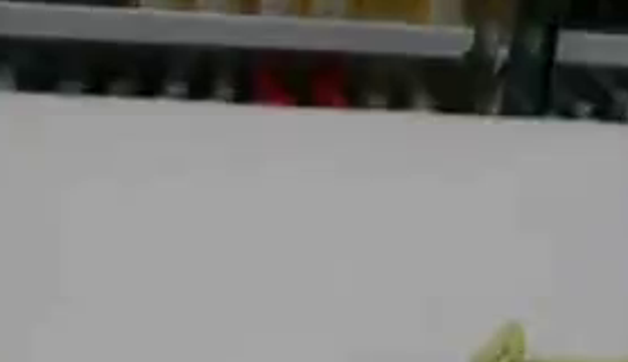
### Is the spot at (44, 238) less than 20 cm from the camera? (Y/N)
N

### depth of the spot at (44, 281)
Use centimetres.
roughly 32.3 cm

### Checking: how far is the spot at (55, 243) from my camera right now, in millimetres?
roughly 350 mm

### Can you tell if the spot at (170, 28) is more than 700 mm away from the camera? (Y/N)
Y

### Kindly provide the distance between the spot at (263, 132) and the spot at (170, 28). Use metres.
roughly 0.548 m

